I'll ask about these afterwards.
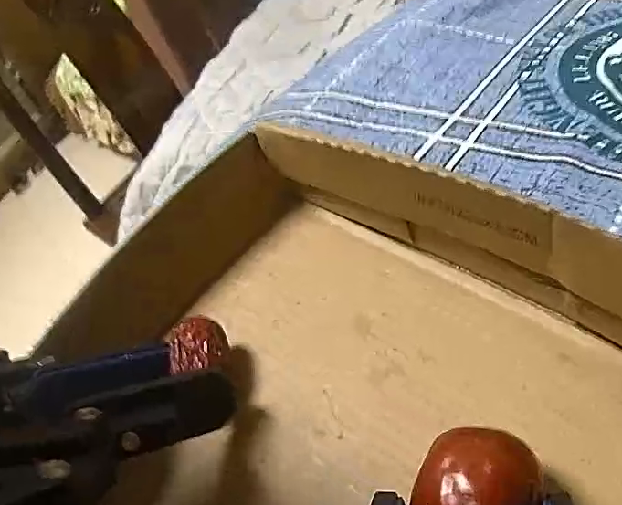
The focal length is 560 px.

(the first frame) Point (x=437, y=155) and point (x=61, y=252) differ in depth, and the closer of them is point (x=437, y=155).
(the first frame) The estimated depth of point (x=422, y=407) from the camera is fifteen centimetres.
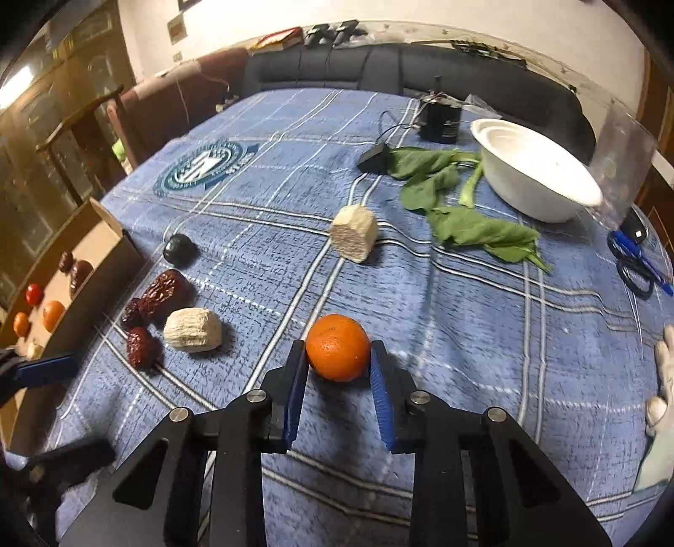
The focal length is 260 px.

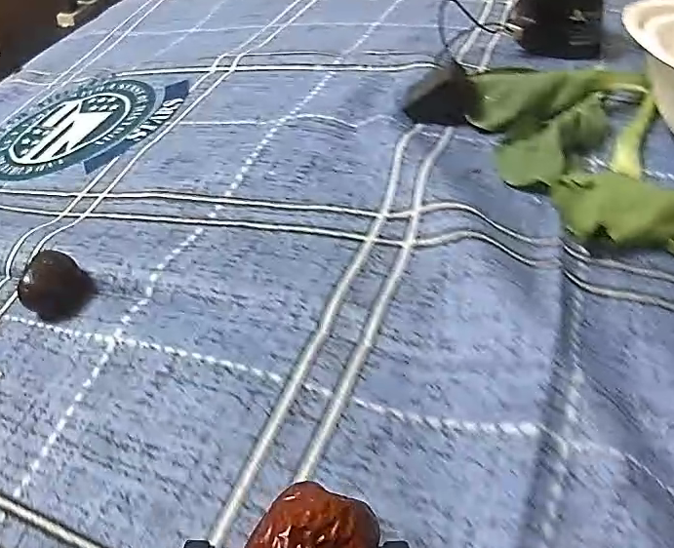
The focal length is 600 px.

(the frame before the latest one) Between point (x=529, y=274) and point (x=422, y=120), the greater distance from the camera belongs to point (x=422, y=120).
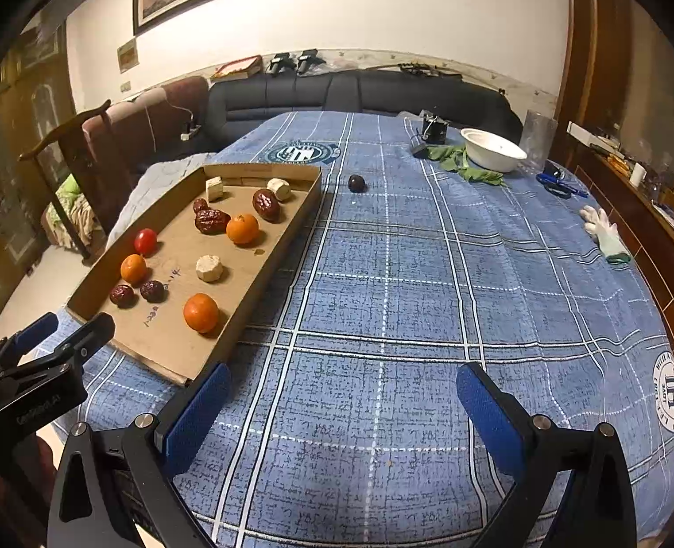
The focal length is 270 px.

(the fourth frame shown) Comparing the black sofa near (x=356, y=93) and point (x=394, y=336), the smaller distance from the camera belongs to point (x=394, y=336).
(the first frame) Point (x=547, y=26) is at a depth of twenty-six centimetres.
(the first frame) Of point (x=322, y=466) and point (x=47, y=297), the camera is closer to point (x=322, y=466).
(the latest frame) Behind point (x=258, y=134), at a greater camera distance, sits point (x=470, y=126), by fifty-six centimetres.
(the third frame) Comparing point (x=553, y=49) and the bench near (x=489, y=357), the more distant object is point (x=553, y=49).
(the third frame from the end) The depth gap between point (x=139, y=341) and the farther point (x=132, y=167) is eighty-six centimetres.
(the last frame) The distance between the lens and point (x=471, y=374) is nine centimetres.
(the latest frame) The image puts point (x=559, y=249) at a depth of twenty-nine centimetres.
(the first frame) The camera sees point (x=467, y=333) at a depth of sixteen centimetres.
